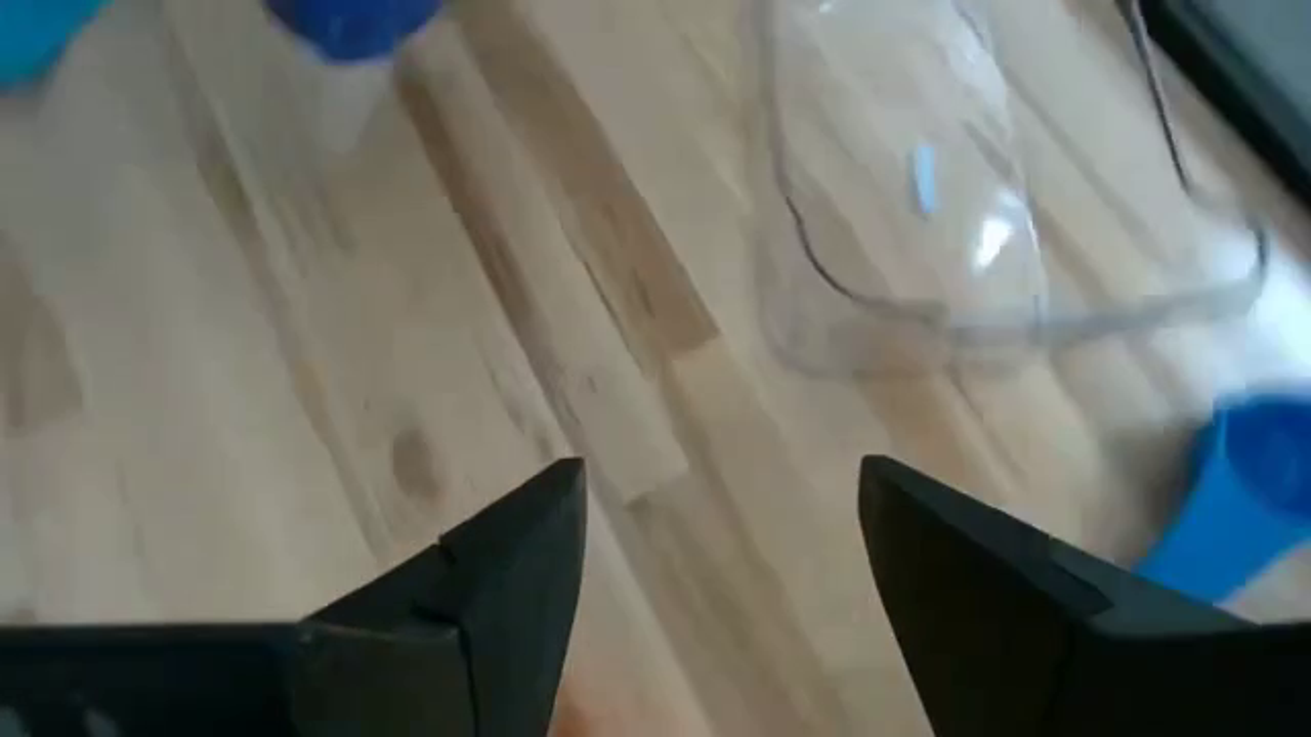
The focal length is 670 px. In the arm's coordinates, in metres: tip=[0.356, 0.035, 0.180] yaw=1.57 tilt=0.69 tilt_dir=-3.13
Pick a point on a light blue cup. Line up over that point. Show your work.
Light blue cup: at (1244, 521)
Where the gripper would land: (697, 555)
Gap right in the picture ≈ 0.232 m
Gap up in the picture ≈ 0.012 m
Picture right, in the arm's axes = (cos(yaw), sin(yaw)) = (cos(1.57), sin(1.57)) = (0.001, 1.000)
Picture up, in the arm's axes = (-sin(yaw), cos(yaw)) = (-1.000, 0.001)
Move = gap right * picture right + gap up * picture up = 0.232 * (0.001, 1.000) + 0.012 * (-1.000, 0.001) = (-0.012, 0.232) m
Goal = tip + move = (0.356, 0.035) + (-0.012, 0.232) = (0.344, 0.267) m
Distance to move = sqrt((-0.012)^2 + 0.232^2) = 0.232 m
Lined up to begin with (within 0.02 m)? 0.232 >= 0.02, so no
